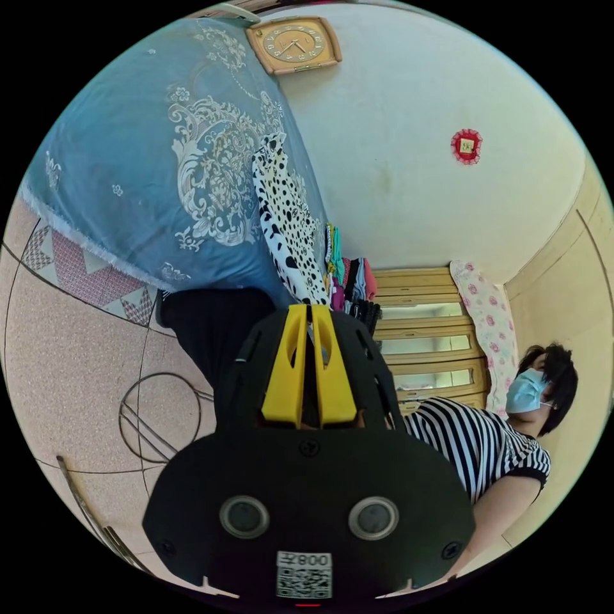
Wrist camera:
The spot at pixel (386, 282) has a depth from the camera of 2.30 m.
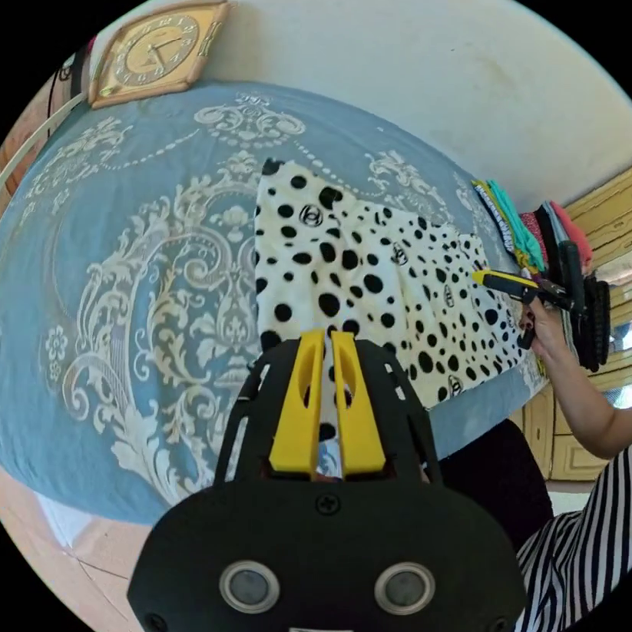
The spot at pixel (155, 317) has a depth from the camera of 0.21 m.
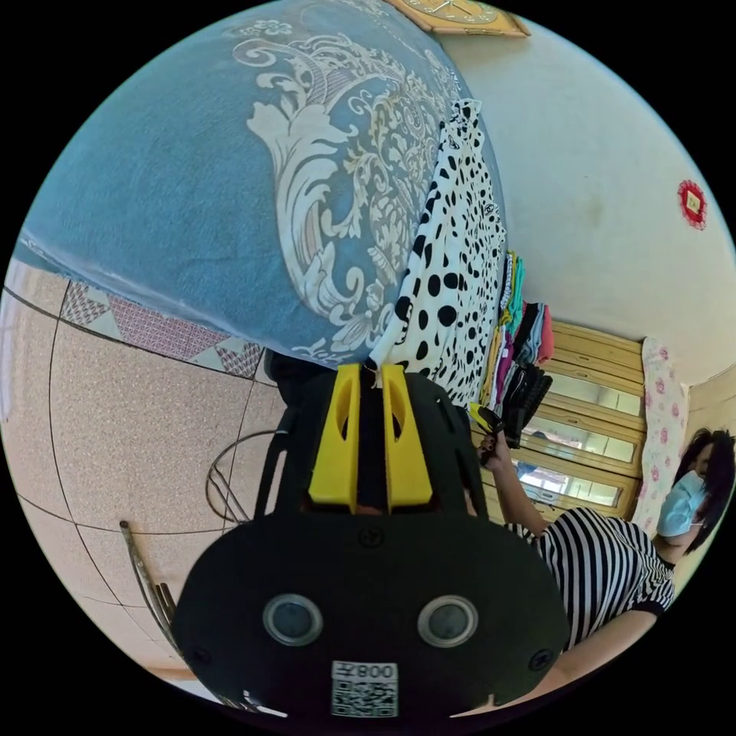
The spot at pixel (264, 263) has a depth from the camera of 0.11 m.
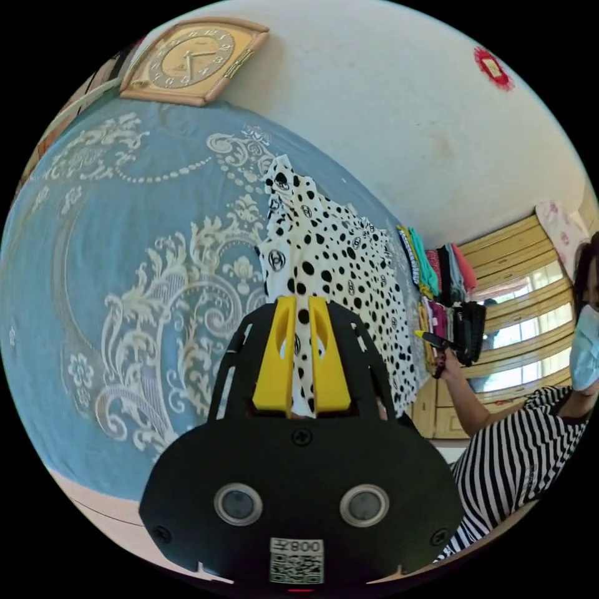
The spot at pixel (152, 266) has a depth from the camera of 0.20 m.
